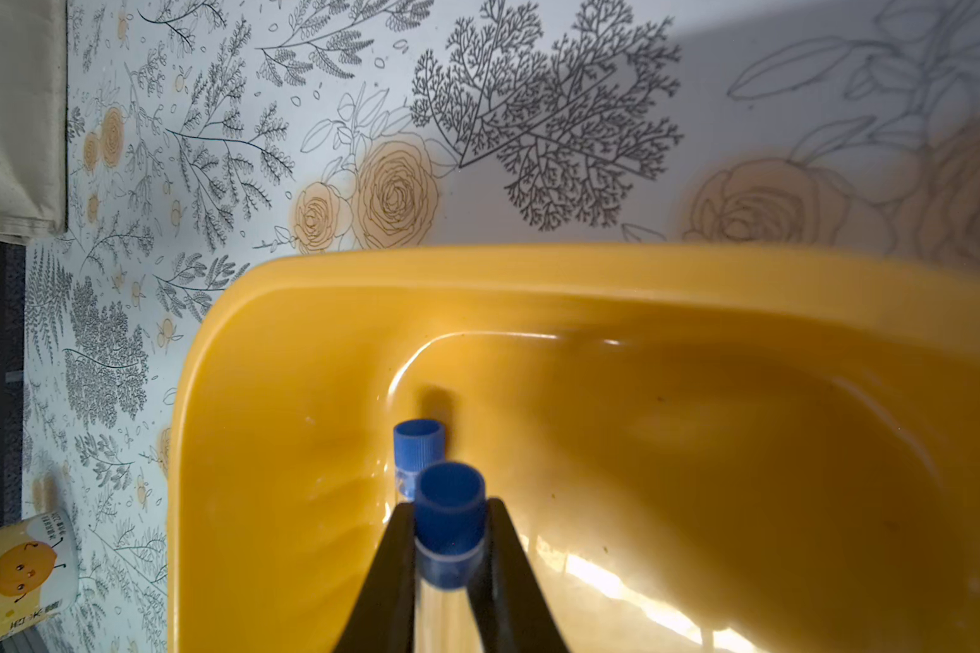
Which is the closer of the yellow tray seen at <750, 431> and the floral table cover seen at <350, 76> to the gripper's fingertips?
=> the yellow tray
Which way, closer to the camera or farther from it, must the floral table cover seen at <350, 76> be carried to arrive at the small printed can seen at <9, 575>?
=> farther
Looking at this image, would you say the small printed can seen at <9, 575> sits to the right of the gripper?
=> no
